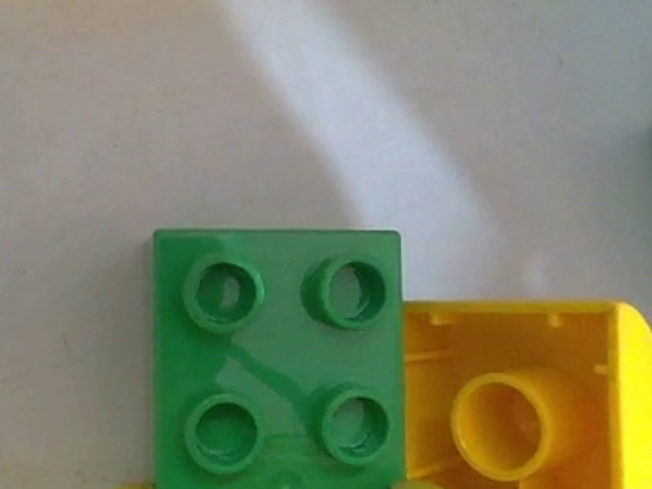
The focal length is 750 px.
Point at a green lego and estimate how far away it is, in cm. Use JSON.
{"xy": [280, 370], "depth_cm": 8.9}
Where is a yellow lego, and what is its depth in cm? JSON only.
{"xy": [536, 402], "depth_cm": 8.8}
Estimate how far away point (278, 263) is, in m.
0.091
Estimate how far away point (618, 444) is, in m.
0.083
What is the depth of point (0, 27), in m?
0.105
